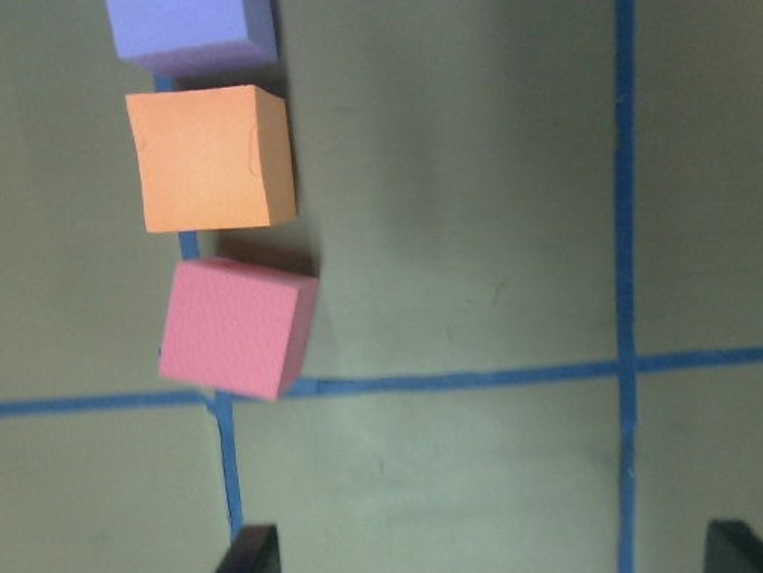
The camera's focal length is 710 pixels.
1. Let me know whether the orange block at (212, 147) exceeds 4 cm in width.
A: Yes B: No
A
2. Looking at this photo, what's the depth of the orange block at (212, 147)?
A: 15.4 cm B: 66.3 cm C: 31.9 cm D: 137.5 cm
C
